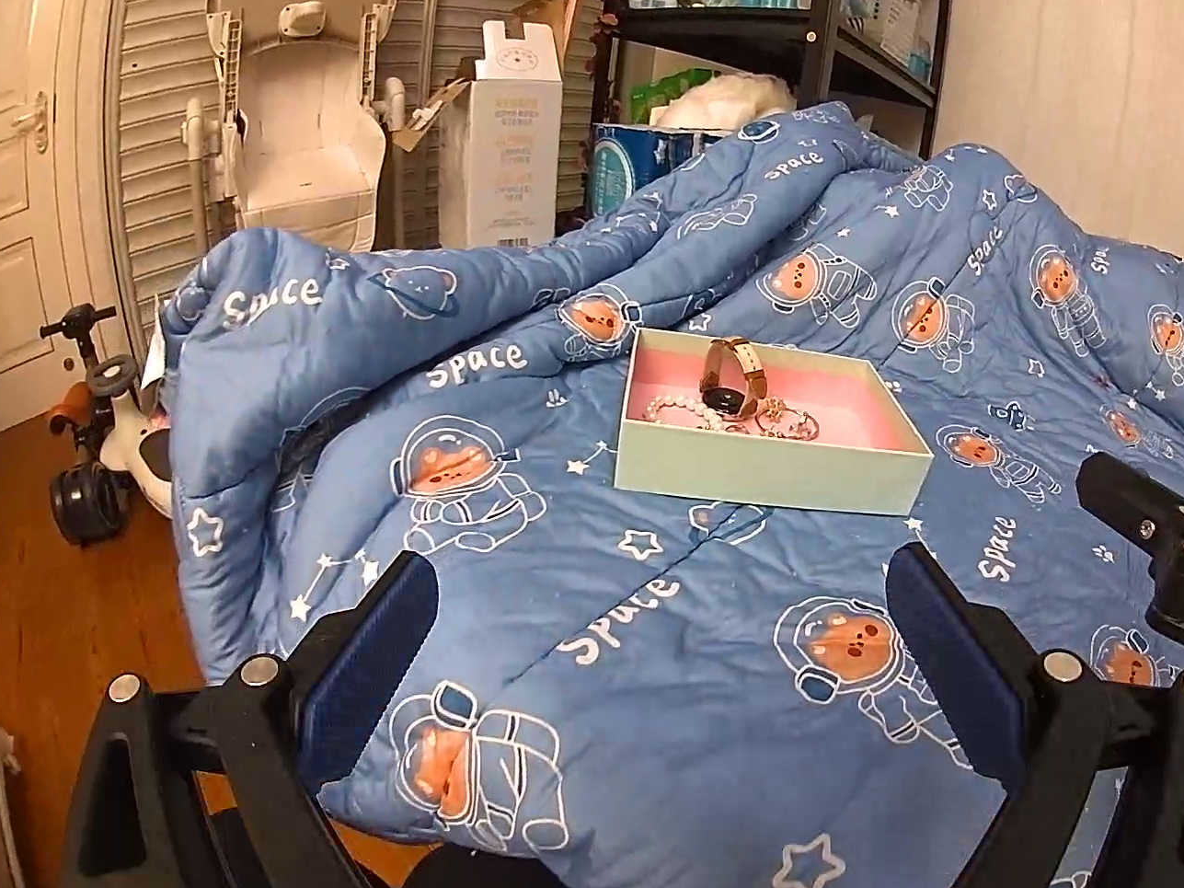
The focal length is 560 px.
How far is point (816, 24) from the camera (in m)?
0.715
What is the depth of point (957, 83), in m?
1.226
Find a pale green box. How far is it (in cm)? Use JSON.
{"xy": [676, 461], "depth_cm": 32.8}
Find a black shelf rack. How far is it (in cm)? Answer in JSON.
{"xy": [810, 50], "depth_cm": 73.7}
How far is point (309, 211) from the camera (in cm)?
97.0
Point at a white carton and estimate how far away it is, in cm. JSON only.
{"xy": [498, 137], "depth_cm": 60.7}
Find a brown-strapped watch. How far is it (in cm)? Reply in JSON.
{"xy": [733, 403], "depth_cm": 43.9}
